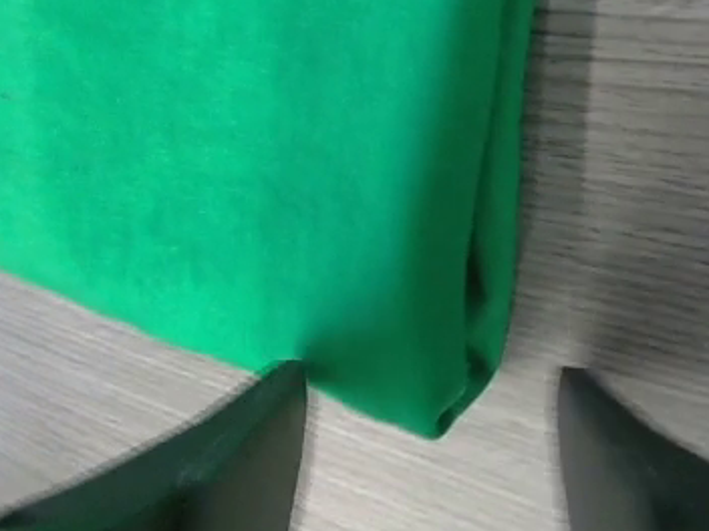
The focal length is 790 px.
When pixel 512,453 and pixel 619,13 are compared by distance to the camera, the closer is pixel 619,13.
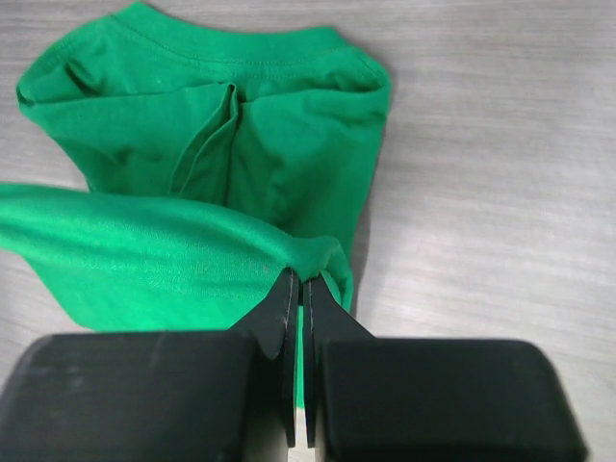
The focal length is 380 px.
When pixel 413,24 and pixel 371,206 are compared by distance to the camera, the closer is pixel 413,24.
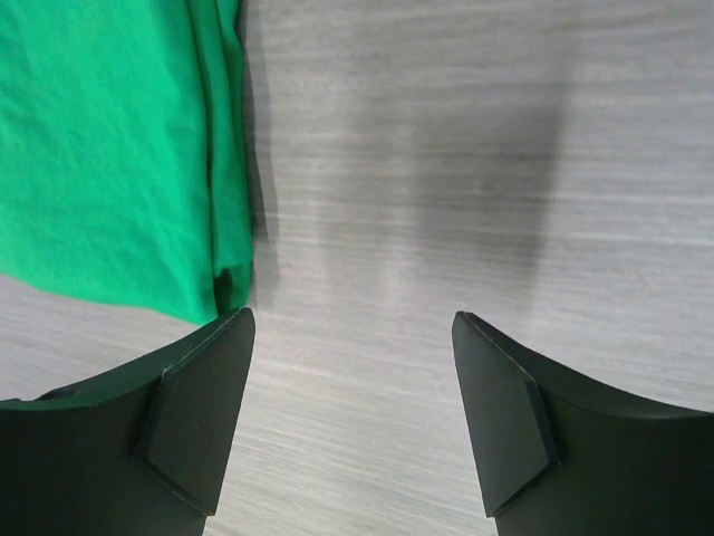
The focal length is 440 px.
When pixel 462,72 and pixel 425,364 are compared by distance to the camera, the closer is pixel 462,72.
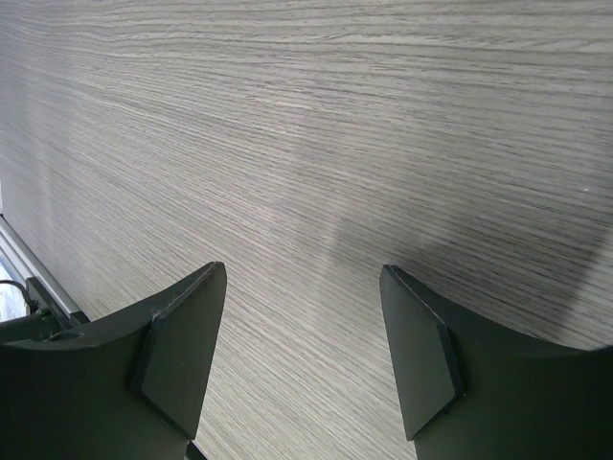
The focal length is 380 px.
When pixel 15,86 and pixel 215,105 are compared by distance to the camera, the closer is pixel 215,105.
